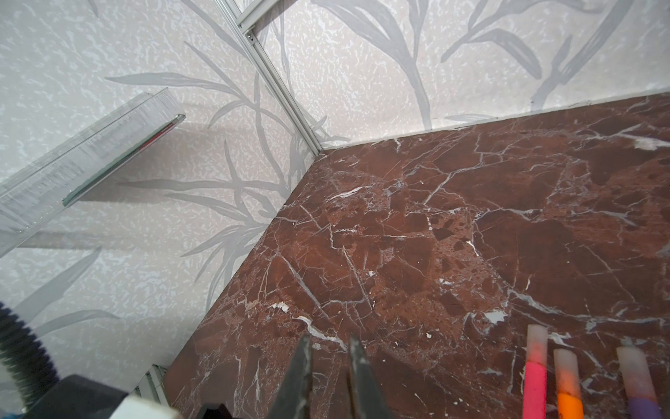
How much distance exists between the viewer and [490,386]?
0.24 metres

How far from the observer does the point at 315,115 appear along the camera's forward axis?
2.481 ft

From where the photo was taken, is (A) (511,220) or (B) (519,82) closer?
(A) (511,220)

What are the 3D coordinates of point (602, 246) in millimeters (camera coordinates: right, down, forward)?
(308, 37, 262)

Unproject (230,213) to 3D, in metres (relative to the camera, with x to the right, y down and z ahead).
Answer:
(-0.269, 0.007, 0.665)

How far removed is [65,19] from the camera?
1.401ft

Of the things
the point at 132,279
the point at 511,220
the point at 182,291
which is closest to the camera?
the point at 511,220

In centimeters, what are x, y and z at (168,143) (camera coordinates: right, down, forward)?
(-36.8, -14.8, 55.1)

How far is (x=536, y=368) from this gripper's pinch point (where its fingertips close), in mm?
252

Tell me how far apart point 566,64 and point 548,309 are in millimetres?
390

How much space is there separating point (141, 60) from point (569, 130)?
0.81 metres

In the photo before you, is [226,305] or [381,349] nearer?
[381,349]

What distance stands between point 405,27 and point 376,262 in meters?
0.43

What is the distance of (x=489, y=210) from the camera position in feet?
1.17

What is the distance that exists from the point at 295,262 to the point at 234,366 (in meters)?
0.20

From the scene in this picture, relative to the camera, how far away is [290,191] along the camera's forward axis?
80.3 cm

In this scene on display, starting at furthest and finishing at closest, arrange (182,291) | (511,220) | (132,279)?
(182,291)
(132,279)
(511,220)

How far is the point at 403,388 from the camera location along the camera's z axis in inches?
10.83

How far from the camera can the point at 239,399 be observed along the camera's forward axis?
1.231 feet

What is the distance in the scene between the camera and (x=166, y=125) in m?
0.45

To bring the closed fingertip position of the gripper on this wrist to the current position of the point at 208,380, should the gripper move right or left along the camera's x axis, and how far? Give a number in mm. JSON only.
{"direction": "left", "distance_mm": 215}

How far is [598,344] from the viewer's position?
22.0 cm

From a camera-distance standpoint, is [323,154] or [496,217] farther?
[323,154]

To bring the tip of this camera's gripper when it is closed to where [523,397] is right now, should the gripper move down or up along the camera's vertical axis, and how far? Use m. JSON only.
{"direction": "down", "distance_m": 0.111}

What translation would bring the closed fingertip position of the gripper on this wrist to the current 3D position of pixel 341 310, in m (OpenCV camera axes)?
(0.025, 0.100, 0.287)

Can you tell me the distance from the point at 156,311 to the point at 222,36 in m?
0.66

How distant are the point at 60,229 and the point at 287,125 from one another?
0.58 m
